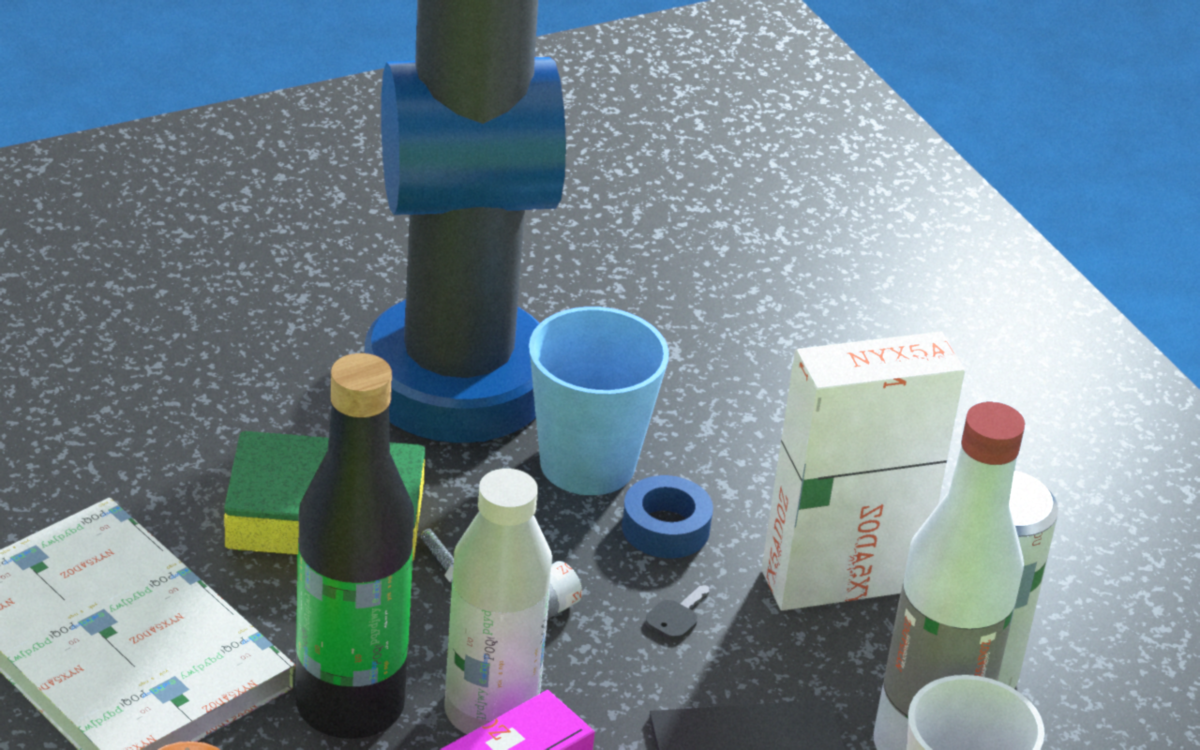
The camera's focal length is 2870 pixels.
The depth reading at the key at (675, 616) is 1.65 metres.
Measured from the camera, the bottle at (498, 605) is 1.50 metres away.
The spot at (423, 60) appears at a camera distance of 1.63 metres.
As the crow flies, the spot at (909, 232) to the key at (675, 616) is 0.43 metres.
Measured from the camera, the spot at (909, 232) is 1.97 metres away.
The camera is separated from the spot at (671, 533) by 1.68 metres.
